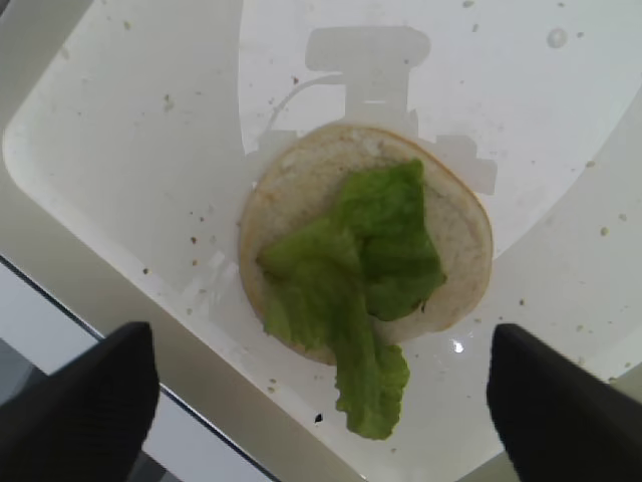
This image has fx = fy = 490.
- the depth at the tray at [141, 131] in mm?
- about 179 millimetres
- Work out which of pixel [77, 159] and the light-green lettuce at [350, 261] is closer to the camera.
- the light-green lettuce at [350, 261]
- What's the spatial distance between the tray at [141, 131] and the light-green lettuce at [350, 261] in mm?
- about 91 millimetres
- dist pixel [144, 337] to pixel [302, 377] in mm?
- about 109 millimetres
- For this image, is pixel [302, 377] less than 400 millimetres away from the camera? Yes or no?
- yes
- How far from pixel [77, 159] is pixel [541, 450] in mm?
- about 175 millimetres
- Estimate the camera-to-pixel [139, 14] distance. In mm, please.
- about 166 millimetres
